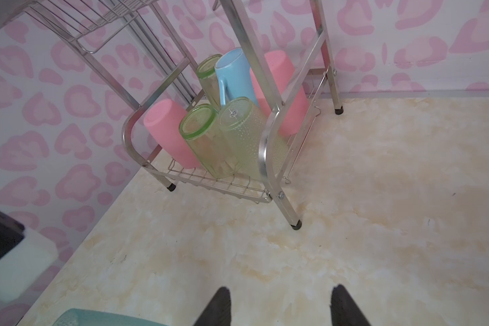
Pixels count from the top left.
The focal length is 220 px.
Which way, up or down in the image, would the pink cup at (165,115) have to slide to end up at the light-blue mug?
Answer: Up.
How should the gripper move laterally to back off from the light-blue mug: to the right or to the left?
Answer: Right.
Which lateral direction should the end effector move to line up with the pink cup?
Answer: Left.
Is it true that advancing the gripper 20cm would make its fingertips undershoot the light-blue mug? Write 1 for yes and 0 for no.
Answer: 1
